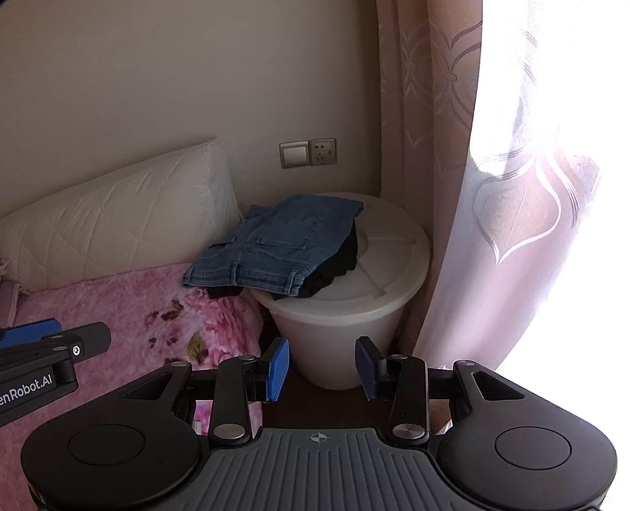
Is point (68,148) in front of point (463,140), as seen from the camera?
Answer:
No
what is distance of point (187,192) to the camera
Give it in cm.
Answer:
77.3 cm
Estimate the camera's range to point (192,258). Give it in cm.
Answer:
83.5 cm
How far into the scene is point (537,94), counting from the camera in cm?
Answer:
22.6 cm
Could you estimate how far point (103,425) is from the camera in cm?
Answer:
4.8 cm
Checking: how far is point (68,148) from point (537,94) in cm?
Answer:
121.9 cm
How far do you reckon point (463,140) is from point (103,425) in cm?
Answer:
59.6 cm
